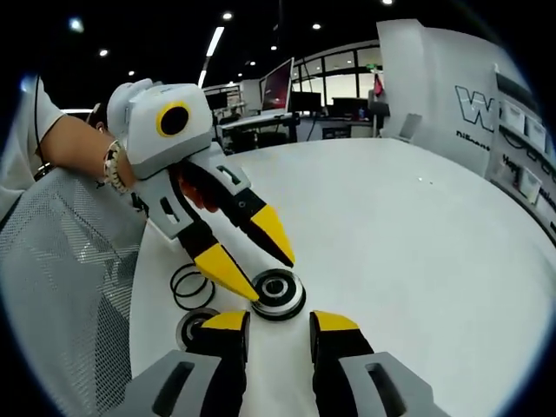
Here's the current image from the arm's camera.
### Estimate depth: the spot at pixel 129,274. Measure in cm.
about 17.5 cm

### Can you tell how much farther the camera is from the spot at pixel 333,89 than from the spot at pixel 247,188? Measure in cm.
about 294.3 cm

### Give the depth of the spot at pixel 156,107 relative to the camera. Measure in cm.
about 8.3 cm

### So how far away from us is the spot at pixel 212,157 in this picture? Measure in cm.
about 14.8 cm

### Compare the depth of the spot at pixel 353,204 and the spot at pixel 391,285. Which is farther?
the spot at pixel 353,204

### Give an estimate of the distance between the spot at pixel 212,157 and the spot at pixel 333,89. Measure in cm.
about 421.6 cm

